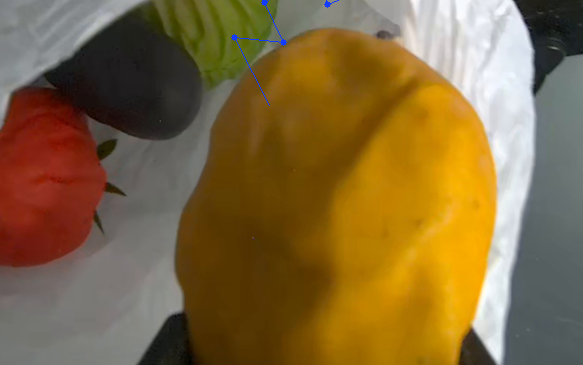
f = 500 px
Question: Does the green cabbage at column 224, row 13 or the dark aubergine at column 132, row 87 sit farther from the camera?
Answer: The green cabbage.

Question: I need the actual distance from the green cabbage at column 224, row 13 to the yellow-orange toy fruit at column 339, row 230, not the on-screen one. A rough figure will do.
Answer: 8 inches.

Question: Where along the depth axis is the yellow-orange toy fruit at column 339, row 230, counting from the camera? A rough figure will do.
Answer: 3 inches.

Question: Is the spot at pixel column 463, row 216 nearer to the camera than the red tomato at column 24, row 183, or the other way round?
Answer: The spot at pixel column 463, row 216.

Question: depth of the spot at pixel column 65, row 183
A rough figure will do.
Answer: 9 inches.

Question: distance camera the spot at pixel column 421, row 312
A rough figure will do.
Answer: 3 inches.

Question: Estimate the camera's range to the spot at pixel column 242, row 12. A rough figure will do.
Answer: 10 inches.

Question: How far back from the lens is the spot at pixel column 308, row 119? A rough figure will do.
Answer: 3 inches.

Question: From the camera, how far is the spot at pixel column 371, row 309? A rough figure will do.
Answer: 3 inches.

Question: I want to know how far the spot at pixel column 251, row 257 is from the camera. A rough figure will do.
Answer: 3 inches.

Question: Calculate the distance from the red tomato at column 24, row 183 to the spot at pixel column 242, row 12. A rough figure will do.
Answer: 5 inches.

